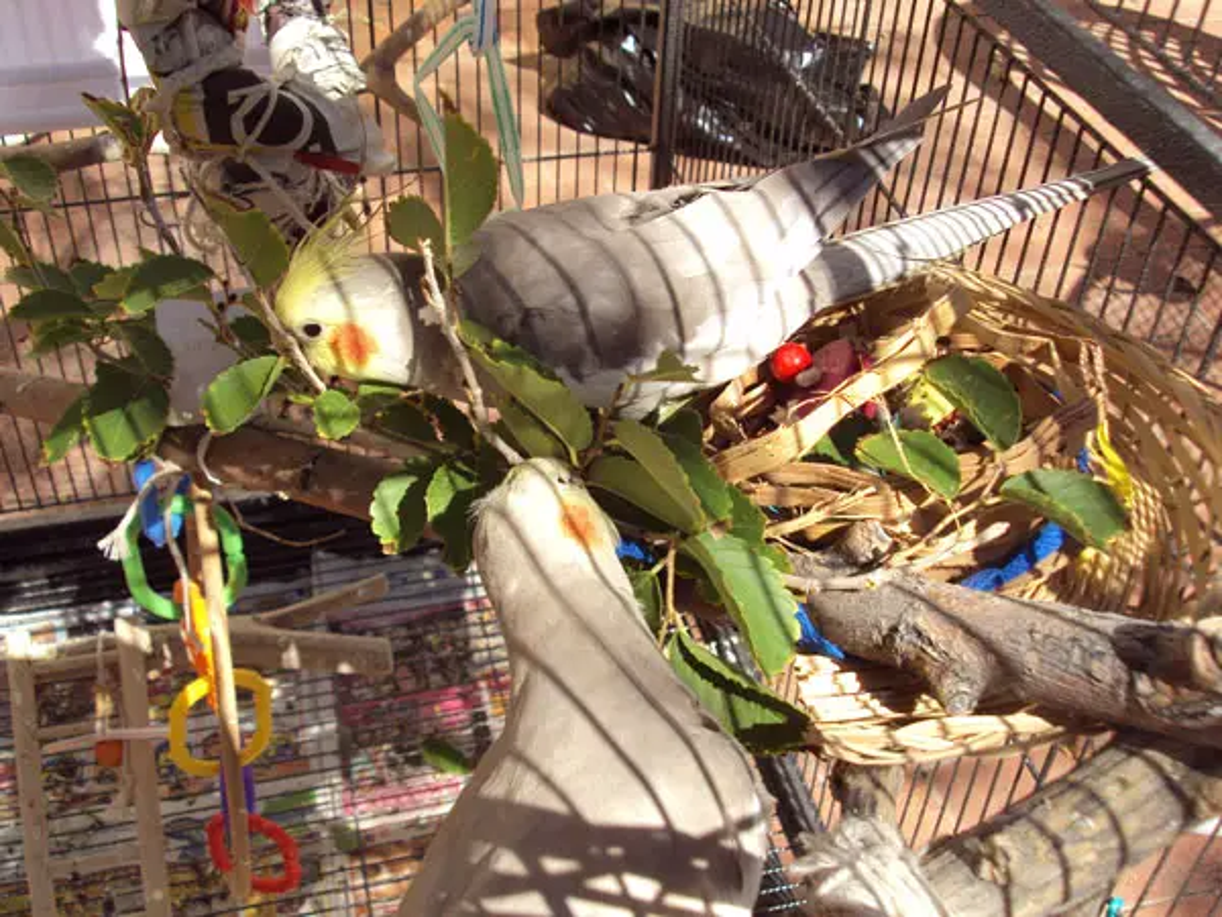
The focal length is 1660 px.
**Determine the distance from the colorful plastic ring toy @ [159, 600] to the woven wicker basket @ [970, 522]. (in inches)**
16.4

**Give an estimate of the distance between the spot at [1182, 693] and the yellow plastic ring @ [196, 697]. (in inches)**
18.5

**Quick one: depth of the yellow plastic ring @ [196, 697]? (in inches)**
32.3

